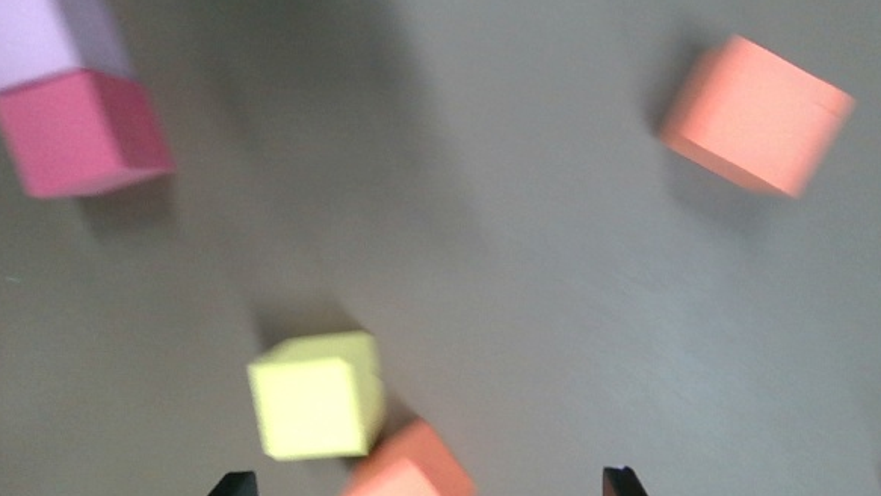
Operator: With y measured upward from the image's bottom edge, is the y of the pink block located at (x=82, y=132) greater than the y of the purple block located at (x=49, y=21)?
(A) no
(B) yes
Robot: A
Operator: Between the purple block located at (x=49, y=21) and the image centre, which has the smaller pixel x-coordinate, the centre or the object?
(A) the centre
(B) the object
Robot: B
